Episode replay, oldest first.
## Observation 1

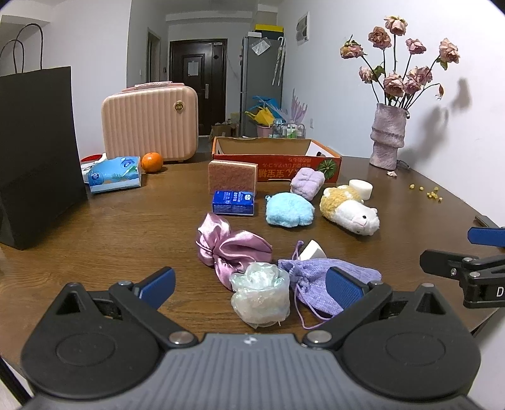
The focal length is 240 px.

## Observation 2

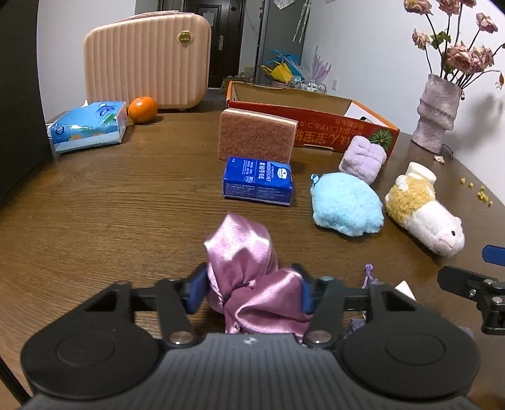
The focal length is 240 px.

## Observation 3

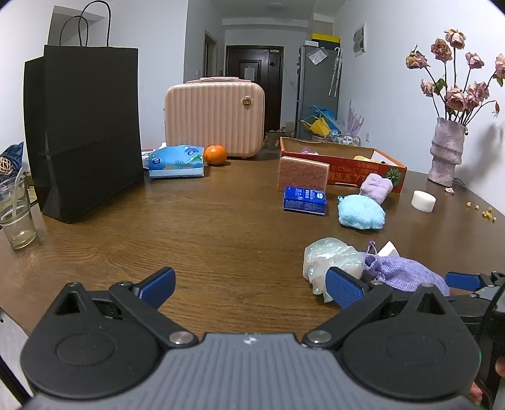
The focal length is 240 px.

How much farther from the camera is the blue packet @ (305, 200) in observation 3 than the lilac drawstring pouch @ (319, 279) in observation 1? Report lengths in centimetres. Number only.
14.1
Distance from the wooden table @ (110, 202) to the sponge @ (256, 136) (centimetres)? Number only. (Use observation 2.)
19.3
